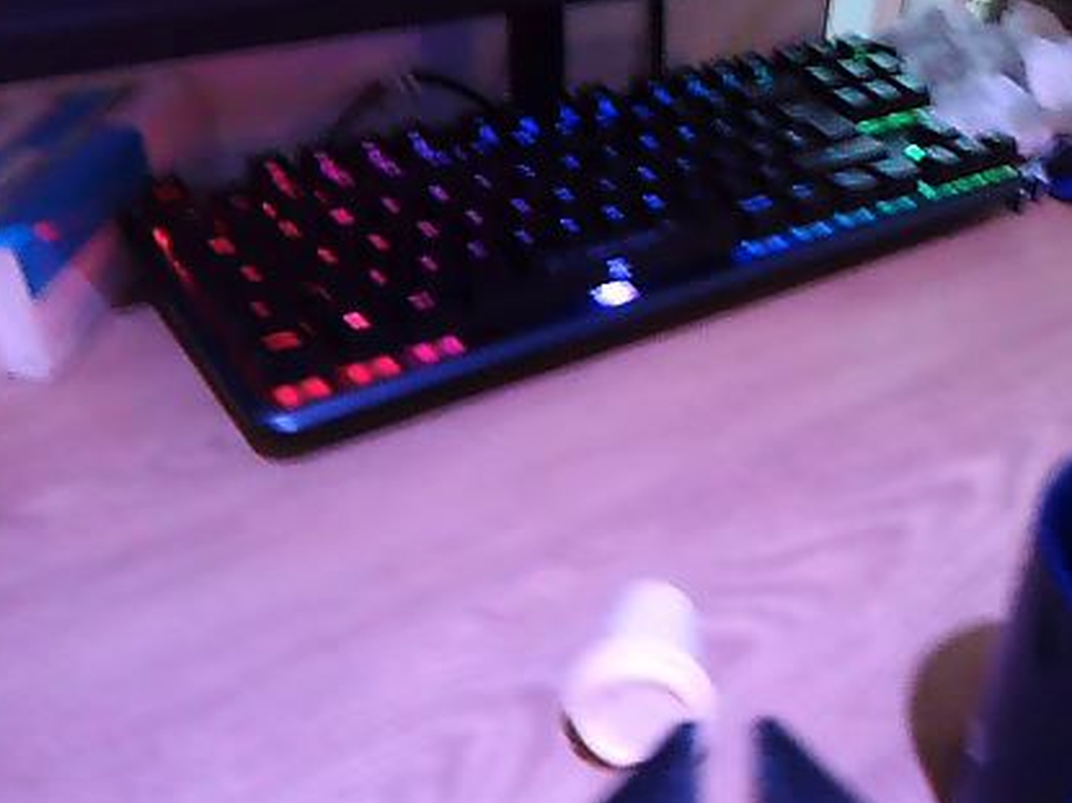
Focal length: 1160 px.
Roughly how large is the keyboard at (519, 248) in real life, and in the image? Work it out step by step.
Physical size ≈ 35.1 cm
Endpoints: (172, 327), (1006, 139)
Size in pixels = √((1006 - 172)² + (327 - 139)²) = 855 px
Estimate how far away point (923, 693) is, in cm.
32.4
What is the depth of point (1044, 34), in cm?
60.3
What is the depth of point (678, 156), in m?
0.476
